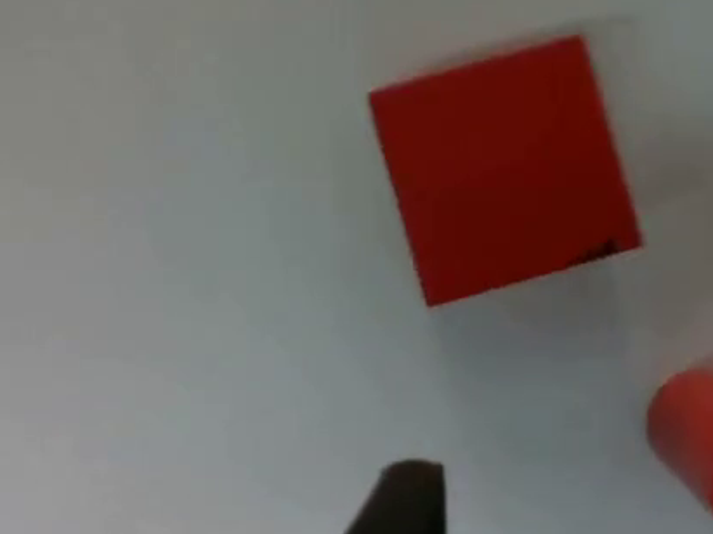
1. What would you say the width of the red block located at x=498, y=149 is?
About 1.9 inches
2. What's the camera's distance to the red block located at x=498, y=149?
About 9.0 inches
